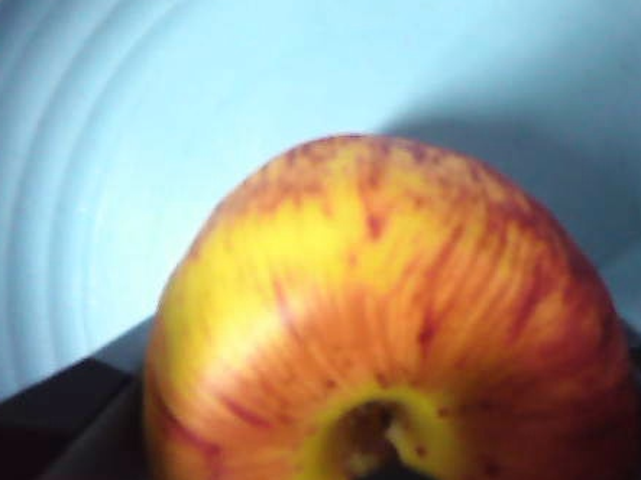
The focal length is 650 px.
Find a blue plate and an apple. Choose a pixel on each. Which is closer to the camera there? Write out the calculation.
Blue plate: at (129, 87), depth ≈ 14.4 cm
Apple: at (388, 333), depth ≈ 8.0 cm
Comparison: 8.0 < 14.4
Answer: apple
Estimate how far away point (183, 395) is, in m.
0.09
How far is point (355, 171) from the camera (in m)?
0.09
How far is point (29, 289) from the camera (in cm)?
14.4
